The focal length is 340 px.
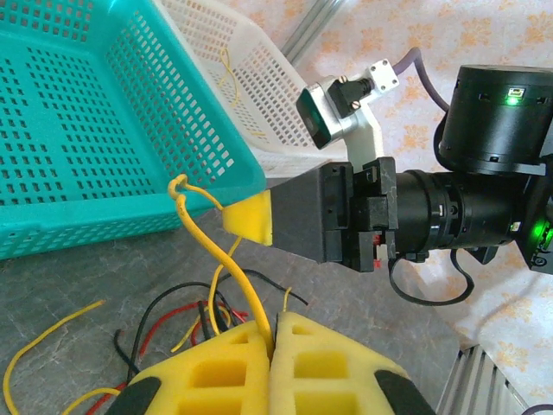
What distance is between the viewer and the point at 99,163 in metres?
0.349

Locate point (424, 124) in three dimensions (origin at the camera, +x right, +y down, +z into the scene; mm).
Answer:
(296, -162, 657)

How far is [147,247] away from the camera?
32.8 cm

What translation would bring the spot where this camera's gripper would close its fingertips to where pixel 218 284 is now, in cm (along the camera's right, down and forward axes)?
(-5.7, 4.5, 25.8)

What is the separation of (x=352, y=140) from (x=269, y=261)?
22.7 cm

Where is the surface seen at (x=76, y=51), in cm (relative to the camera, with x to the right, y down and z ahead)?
(-25.1, -20.1, 43.1)

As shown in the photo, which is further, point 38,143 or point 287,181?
point 38,143

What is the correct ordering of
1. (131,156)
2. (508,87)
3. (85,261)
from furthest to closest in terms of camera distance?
(131,156) → (85,261) → (508,87)

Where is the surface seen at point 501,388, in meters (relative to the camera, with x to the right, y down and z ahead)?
(0.404, 0.318, 0.594)

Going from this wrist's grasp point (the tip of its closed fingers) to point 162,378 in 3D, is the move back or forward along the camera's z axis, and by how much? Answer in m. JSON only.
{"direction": "back", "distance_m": 0.032}

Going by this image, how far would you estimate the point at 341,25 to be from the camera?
2.379ft

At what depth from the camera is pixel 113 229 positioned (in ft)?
0.901

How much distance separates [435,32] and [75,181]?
64.9 centimetres

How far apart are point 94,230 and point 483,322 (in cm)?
68.7

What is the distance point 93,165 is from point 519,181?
14.43 inches

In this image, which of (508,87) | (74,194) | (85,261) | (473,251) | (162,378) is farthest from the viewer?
(74,194)

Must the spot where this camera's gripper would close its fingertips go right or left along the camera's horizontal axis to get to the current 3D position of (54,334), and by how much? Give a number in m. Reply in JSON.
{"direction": "left", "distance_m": 0.156}

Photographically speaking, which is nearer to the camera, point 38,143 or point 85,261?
point 85,261

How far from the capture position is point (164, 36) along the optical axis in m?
0.392

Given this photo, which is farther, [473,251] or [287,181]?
[473,251]

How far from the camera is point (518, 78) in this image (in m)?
0.187

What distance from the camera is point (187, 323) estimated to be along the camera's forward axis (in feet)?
1.005

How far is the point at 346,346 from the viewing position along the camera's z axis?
0.072m

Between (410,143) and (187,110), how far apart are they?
480 mm

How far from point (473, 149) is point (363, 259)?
101 millimetres

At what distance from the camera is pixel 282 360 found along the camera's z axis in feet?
0.218

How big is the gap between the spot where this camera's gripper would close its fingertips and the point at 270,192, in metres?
0.121
